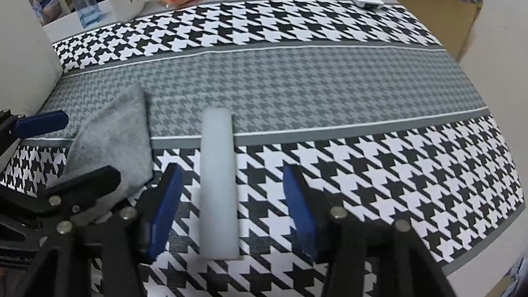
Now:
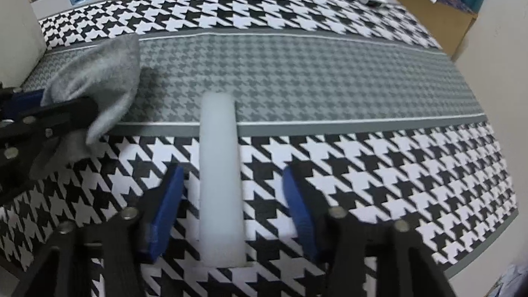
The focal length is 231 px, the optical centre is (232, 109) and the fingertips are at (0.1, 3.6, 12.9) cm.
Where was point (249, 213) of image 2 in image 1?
[244, 213]
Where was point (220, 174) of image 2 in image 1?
[216, 180]
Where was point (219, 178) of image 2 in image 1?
[216, 183]
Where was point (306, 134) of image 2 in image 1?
[297, 141]
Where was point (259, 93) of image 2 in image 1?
[255, 106]
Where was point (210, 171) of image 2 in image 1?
[208, 177]
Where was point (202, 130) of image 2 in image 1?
[202, 142]
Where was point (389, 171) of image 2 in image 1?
[378, 172]
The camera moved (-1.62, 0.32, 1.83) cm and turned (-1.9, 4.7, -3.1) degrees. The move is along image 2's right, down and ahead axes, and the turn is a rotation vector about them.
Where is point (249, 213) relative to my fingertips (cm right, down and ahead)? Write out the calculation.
Match in image 1: (244, 213)
Lens distortion: small
Corrected for the turn = (244, 213) rotated by (1.9, -4.7, 3.1) degrees = (220, 204)
Parallax in x = 220 - 249 = -29 px
Pixels from centre = 220 - 232 = -12 px
Depth = (focal length · move right - pixels from centre · move ahead) / parallax = (231 · (-1.62) - (-12) · 1.83) / (-29) = (-374.22 - (-21.96)) / (-29) = -352.26 / (-29) = 12.1 cm
Right of the camera ≈ 1.0 cm
Down from the camera ≈ 5.9 cm
From the fingertips = (right, down, depth) - fingertips = (1.0, 5.9, 12.1) - (0.1, 3.6, 12.9) = (0.9, 2.3, -0.8) cm
Between the fingers? no
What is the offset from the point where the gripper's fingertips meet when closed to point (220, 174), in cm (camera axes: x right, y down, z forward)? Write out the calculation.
Match in image 1: (216, 180)
Lens distortion: small
Corrected for the turn = (216, 180) rotated by (1.9, -4.7, 3.1) degrees = (193, 171)
Parallax in x = 193 - 220 = -27 px
Pixels from centre = 193 - 232 = -39 px
Depth = (focal length · move right - pixels from centre · move ahead) / parallax = (231 · (-1.62) - (-39) · 1.83) / (-27) = (-374.22 - (-71.37)) / (-27) = -302.85 / (-27) = 11.2 cm
Right of the camera = (x - centre x) · depth / focal length = (220 - 232) · 11.2 / 231 = -0.6 cm
Down from the camera = (y - centre y) · depth / focal length = (174 - 109) · 11.2 / 231 = 3.2 cm
From the fingertips = (right, down, depth) - fingertips = (-0.6, 3.2, 11.2) - (0.1, 3.6, 12.9) = (-0.7, -0.4, -1.7) cm
Between the fingers? yes
